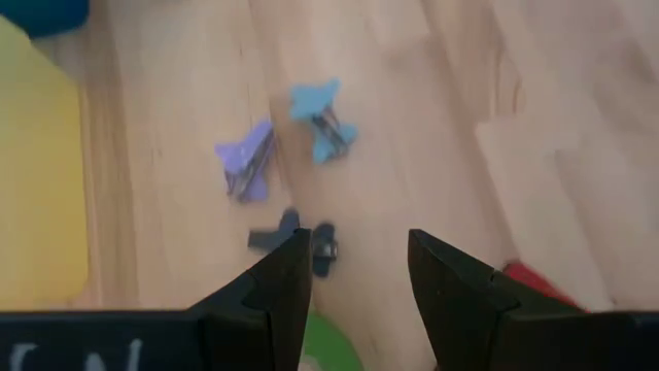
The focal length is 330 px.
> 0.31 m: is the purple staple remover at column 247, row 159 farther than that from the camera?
no
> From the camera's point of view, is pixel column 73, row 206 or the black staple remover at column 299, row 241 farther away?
pixel column 73, row 206
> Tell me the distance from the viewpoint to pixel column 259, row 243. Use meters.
approx. 0.205 m
